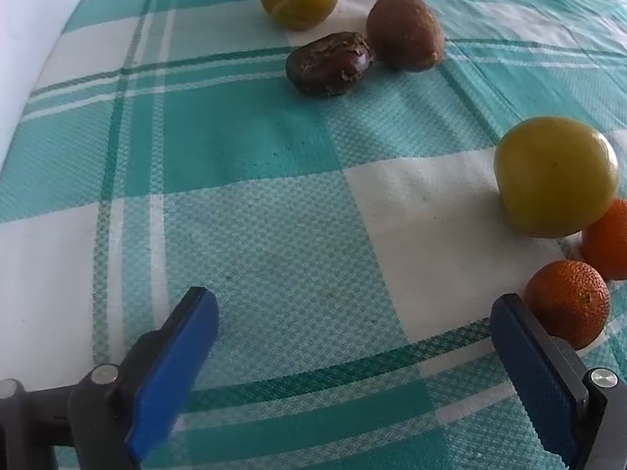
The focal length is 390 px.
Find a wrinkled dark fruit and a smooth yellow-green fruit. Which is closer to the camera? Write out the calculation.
Wrinkled dark fruit: pixel (328, 64), depth: about 16.9 cm
Smooth yellow-green fruit: pixel (556, 175), depth: about 12.2 cm
Compare the depths: 12.2 < 16.9
Closer to the camera: smooth yellow-green fruit
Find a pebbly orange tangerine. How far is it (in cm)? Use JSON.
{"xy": [568, 301], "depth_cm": 10.5}
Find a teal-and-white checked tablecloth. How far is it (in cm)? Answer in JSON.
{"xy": [262, 176], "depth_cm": 15.2}
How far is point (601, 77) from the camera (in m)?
0.26
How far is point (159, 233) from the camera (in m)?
0.13
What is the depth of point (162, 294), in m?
0.12
